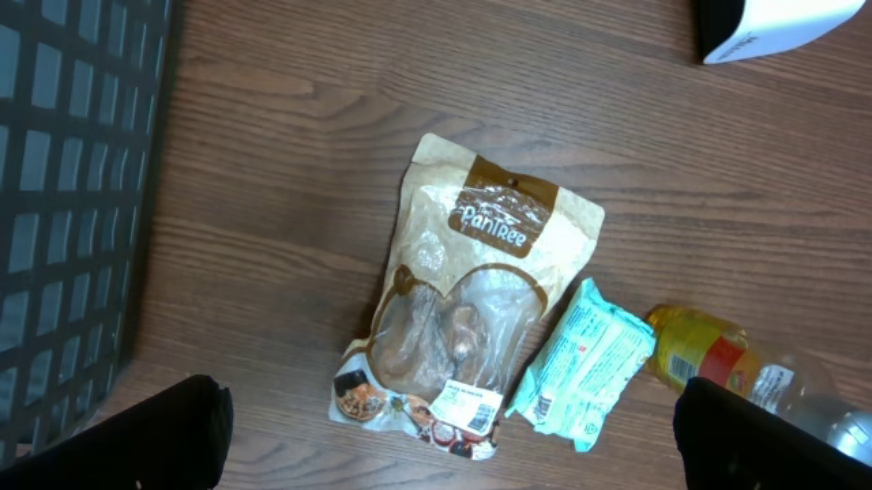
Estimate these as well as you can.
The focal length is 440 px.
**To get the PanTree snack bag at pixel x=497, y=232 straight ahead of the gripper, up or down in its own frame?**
Down.

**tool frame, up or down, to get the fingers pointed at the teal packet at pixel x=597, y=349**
Down.

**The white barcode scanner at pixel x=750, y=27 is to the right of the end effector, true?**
Yes.

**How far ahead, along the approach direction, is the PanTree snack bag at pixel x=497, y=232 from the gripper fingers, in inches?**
9.2 in.

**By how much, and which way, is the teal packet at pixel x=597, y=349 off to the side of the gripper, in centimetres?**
12.1 cm to the right.

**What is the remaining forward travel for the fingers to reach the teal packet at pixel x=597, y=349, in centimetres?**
19.7 cm.

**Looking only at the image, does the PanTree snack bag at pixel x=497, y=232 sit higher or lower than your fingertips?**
Higher.

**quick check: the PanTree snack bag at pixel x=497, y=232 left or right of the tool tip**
Right.

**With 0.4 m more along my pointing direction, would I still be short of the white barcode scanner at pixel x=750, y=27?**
No.

